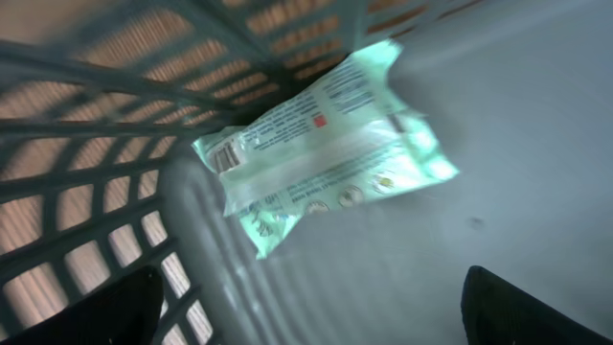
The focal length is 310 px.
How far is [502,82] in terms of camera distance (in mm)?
178

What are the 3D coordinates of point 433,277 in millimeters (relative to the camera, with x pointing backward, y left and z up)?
(-203, -82, -68)

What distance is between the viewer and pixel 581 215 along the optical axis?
0.19 meters

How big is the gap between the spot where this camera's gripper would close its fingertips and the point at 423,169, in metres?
0.09

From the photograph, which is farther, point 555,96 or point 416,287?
point 416,287

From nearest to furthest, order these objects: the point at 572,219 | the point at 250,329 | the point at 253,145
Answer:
the point at 253,145 → the point at 572,219 → the point at 250,329

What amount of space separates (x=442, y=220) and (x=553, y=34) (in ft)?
0.40

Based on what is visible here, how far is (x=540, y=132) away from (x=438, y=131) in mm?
59

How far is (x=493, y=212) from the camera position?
0.632ft

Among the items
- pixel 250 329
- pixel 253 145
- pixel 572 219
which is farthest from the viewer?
pixel 250 329

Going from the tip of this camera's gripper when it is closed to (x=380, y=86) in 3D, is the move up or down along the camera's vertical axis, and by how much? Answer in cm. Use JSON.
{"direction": "up", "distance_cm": 7.7}

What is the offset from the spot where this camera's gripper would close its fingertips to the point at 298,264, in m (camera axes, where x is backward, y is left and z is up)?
(-0.118, 0.006, -0.029)

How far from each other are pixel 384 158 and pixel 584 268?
0.502ft

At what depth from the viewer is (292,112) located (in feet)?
0.52

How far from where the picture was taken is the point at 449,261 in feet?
0.66

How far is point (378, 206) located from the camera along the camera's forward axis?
0.20 meters

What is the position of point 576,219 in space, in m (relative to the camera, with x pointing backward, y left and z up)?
(-0.187, -0.163, -0.028)

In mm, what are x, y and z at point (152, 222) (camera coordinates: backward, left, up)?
(-201, 101, -32)

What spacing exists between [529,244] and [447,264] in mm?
51

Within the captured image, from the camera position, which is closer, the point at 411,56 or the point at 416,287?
the point at 411,56

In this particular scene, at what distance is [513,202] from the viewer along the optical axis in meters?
0.19

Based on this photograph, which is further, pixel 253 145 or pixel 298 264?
pixel 298 264

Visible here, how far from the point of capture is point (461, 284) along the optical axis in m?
0.09

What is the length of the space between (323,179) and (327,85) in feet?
0.15

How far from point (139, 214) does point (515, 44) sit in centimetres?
24.6

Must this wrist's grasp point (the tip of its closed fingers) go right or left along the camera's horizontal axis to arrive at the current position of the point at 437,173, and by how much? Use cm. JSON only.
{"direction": "right", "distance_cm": 6.8}

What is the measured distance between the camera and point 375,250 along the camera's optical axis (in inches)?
8.09
